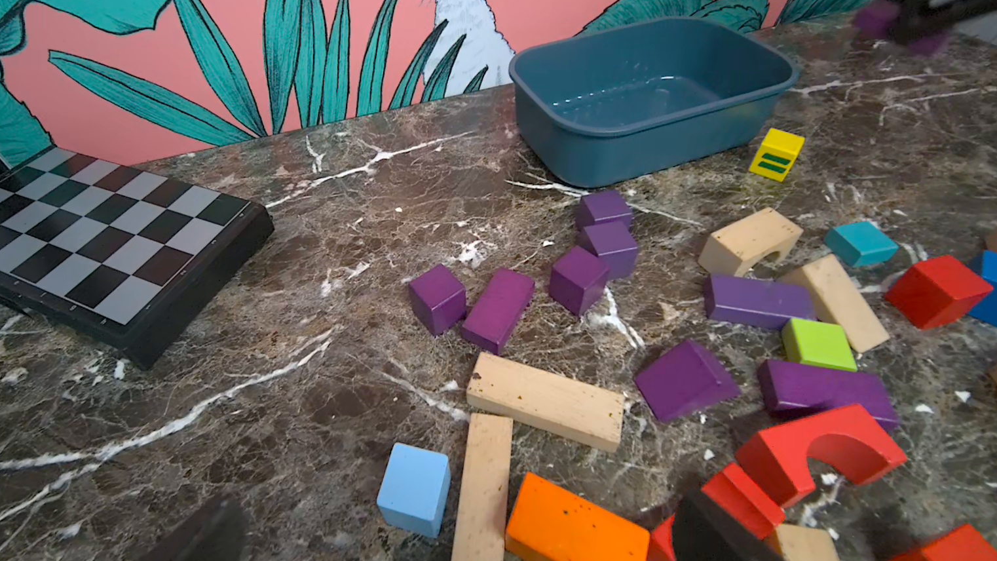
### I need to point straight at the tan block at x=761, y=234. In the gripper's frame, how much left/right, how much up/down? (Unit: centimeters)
right 21.9 cm and down 3.7 cm

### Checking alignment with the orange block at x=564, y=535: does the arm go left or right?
right

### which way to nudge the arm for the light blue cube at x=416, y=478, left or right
left

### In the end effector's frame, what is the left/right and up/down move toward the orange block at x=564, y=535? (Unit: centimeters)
right 5.0 cm and down 10.4 cm

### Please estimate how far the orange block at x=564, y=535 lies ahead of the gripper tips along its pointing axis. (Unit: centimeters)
6.3 cm

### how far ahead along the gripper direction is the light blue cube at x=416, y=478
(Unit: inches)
3.4 in

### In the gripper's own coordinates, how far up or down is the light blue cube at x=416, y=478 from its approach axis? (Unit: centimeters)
down 9.8 cm

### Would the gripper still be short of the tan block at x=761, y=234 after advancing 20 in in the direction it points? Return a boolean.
false

